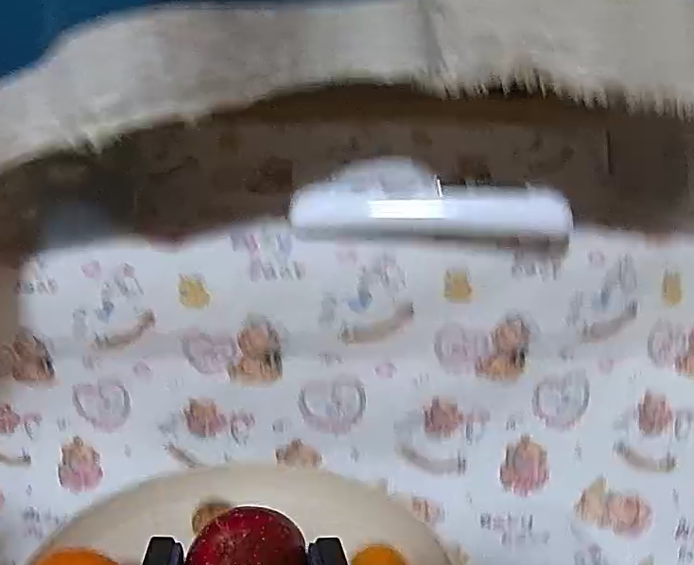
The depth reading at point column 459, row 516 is 29.4 cm.
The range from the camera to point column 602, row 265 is 29.0 cm.
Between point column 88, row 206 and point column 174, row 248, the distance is 5.9 cm.
